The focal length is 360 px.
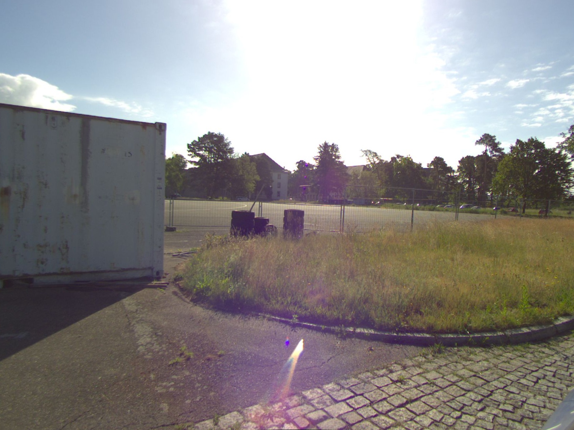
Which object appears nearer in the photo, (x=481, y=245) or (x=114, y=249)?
(x=114, y=249)

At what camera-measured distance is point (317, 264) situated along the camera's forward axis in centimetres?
683

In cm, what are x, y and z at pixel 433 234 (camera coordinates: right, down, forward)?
(427, 55, 1022)

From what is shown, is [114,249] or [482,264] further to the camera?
[482,264]

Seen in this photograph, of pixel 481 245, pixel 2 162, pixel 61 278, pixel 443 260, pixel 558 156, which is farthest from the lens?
pixel 558 156

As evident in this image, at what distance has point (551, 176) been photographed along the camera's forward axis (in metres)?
48.9

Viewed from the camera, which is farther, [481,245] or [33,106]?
[481,245]

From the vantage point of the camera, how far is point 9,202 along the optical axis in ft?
17.3

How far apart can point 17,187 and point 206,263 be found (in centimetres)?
292

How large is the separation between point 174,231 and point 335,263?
779 cm

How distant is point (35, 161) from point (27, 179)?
285mm

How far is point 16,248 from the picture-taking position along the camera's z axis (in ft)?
17.5

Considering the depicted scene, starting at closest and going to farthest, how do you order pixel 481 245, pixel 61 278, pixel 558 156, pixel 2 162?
pixel 2 162, pixel 61 278, pixel 481 245, pixel 558 156

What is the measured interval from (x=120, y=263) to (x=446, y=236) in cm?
870

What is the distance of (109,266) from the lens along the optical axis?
5915 millimetres

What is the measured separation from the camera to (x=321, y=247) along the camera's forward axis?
900cm

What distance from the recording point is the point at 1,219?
5.24 meters

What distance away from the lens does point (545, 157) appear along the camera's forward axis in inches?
1934

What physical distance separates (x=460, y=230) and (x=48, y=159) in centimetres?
1017

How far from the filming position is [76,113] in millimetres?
5561

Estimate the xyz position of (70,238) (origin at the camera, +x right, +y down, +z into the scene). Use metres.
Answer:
(-3.36, 0.36, 5.68)

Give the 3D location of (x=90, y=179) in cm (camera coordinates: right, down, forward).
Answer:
(-309, -54, 573)

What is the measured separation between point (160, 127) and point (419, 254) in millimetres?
5944
